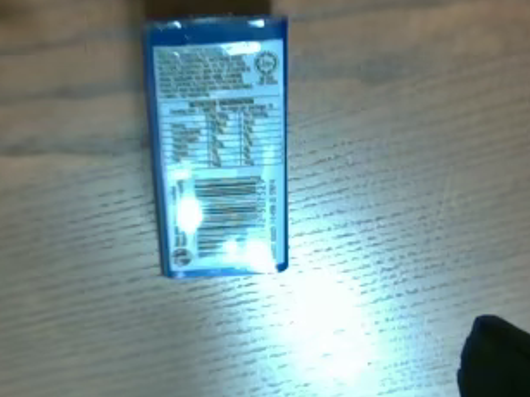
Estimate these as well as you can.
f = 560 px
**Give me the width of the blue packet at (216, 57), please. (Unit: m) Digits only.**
0.037

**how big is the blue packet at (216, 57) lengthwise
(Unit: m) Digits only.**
0.075

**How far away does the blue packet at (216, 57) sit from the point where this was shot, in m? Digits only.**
0.148

